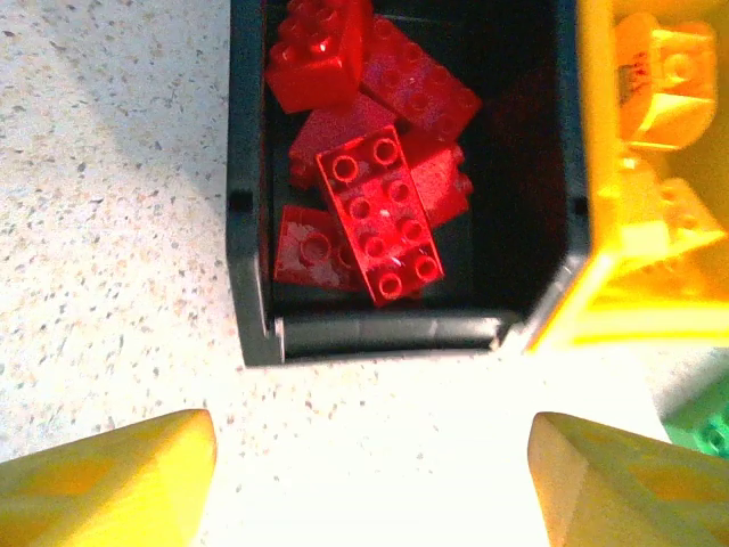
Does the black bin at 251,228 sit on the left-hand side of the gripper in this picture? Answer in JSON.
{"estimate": true}
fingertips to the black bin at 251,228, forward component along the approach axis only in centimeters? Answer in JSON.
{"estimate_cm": 5.4}
